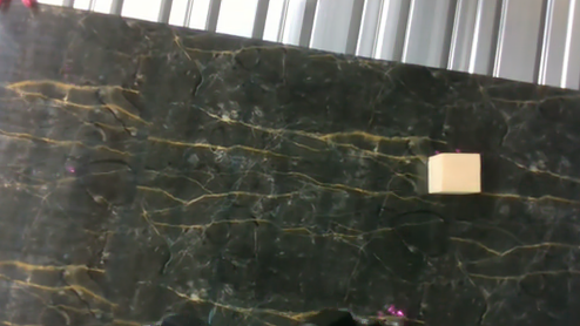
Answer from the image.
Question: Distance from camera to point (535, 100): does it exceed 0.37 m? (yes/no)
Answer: Yes

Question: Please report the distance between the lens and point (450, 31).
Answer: 0.46 m

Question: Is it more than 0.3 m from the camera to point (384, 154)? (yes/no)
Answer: Yes

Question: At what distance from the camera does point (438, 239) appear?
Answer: 0.44 m

